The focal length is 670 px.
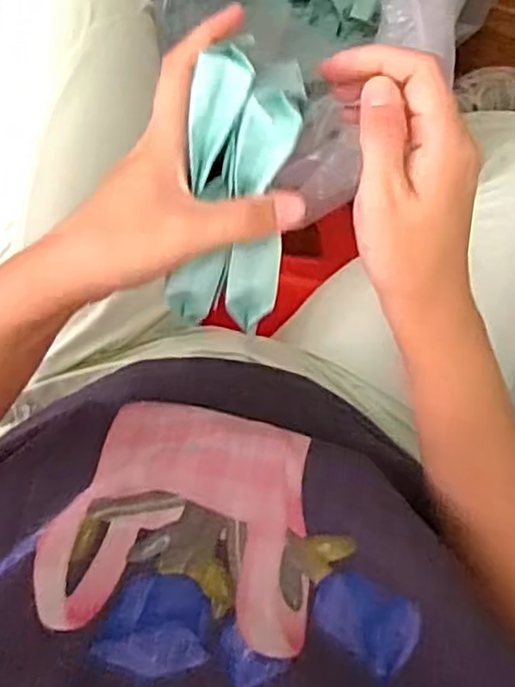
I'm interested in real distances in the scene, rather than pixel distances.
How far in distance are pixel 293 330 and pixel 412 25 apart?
0.266 metres

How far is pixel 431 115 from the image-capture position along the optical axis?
0.277 meters

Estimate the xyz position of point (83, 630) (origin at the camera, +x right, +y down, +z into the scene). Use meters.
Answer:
(-0.064, 0.101, 0.276)

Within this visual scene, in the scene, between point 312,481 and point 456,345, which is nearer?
point 456,345

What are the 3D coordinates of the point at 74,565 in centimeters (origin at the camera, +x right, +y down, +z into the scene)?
(-7.2, 8.3, 29.1)

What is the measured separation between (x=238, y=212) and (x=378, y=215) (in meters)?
0.061

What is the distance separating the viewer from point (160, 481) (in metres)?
0.330

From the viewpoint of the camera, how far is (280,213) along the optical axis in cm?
29.7

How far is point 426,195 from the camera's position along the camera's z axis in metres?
0.276

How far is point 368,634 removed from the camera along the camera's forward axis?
301 millimetres

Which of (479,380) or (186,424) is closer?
(479,380)

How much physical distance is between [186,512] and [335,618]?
7.6cm

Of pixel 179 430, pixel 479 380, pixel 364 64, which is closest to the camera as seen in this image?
pixel 364 64

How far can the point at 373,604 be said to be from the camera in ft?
1.020

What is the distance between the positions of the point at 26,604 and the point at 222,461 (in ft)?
0.357

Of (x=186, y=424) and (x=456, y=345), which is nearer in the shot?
(x=456, y=345)

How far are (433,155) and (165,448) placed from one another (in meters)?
0.194

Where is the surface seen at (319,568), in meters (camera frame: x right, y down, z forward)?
(0.027, 0.093, 0.321)

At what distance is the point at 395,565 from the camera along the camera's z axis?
12.77 inches

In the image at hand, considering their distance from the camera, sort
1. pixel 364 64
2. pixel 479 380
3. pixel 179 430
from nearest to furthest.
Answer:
pixel 364 64 < pixel 479 380 < pixel 179 430

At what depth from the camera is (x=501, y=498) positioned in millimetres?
338

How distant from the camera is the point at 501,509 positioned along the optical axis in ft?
1.107

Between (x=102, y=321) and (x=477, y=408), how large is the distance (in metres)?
0.258
